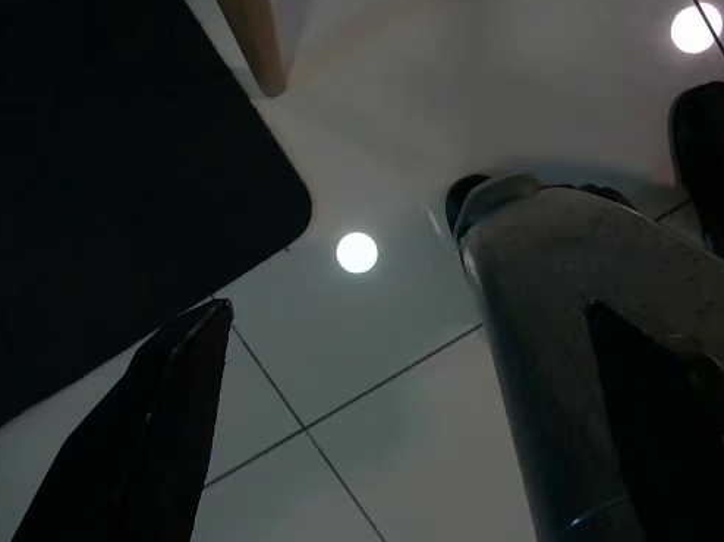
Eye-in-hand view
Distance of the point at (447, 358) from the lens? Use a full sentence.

The point at (447, 358) is at a depth of 62 cm.

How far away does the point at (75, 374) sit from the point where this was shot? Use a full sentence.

The point at (75, 374) appears at a camera distance of 62 cm.

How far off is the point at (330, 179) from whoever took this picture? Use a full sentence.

From the viewpoint of this photo, the point at (330, 179) is 59 cm away.

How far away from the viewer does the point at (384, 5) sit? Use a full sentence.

The camera sees the point at (384, 5) at a depth of 55 cm.

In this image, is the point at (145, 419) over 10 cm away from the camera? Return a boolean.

false

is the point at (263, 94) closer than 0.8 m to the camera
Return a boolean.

true

